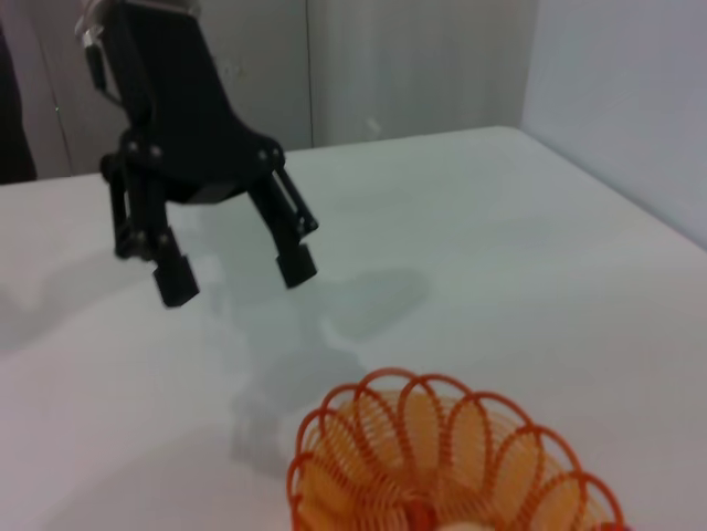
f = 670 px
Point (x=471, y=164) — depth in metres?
0.711m
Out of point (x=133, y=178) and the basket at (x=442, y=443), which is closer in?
point (x=133, y=178)
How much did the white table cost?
The photo can't show what the table cost, so I can't tell.
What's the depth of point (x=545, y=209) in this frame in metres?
0.632m
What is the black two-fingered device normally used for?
It is a robot gripper, normally used for grasping and moving objects.
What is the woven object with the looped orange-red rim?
A basket
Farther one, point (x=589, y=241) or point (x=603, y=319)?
point (x=589, y=241)
